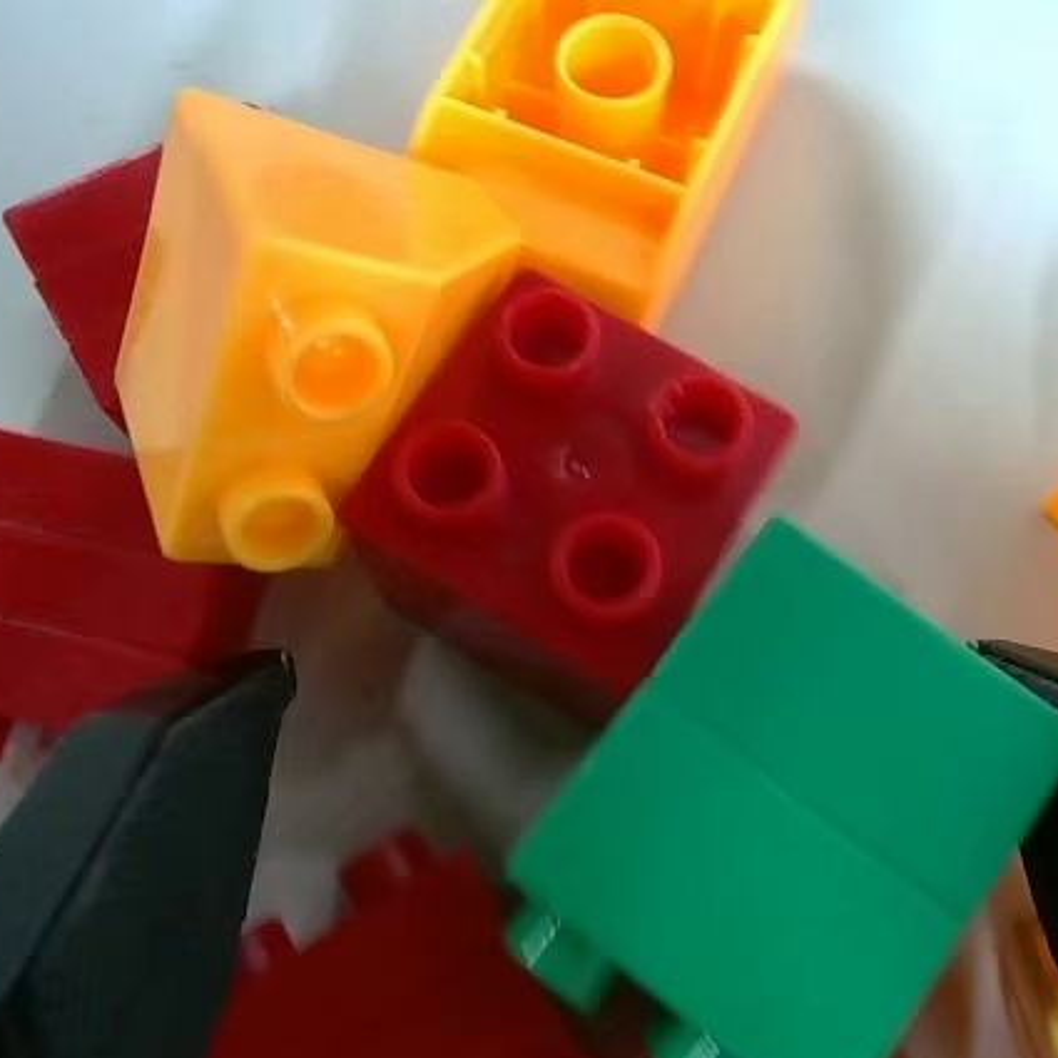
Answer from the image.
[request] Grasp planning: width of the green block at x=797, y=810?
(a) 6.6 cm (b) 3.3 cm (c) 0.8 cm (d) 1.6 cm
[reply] b
